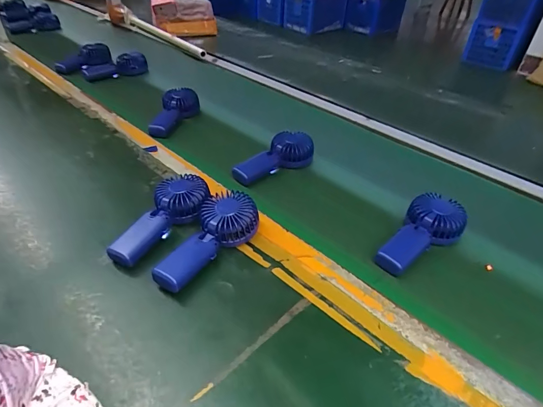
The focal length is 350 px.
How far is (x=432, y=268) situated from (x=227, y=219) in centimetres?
30.9

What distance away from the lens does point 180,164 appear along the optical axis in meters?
0.684

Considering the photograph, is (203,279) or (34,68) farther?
(34,68)

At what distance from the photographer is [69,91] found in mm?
885

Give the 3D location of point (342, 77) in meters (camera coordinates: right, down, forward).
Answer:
(0.227, -0.400, 1.128)

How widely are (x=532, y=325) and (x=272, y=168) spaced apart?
46.6 cm

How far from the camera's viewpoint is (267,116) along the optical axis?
3.567 ft

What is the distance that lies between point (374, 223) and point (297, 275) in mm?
165

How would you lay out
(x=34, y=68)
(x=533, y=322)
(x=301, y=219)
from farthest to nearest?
1. (x=34, y=68)
2. (x=301, y=219)
3. (x=533, y=322)

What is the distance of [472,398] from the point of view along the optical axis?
37.2 cm

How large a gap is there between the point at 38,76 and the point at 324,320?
0.974 m

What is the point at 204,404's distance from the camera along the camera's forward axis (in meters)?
0.358

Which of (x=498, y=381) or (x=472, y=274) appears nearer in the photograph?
(x=498, y=381)

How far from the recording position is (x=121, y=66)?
0.983 m

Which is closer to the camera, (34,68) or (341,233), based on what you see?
(341,233)

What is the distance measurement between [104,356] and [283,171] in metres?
0.433

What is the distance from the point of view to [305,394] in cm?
36.8

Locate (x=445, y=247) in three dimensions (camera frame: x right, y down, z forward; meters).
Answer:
(0.265, 0.067, 0.540)

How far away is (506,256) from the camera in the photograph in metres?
0.552

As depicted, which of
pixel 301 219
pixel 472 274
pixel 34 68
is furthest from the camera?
pixel 34 68

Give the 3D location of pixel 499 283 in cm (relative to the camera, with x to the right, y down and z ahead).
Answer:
(32.5, 11.4, 50.7)

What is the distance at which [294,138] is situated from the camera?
2.312 feet

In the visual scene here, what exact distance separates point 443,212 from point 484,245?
0.285 feet
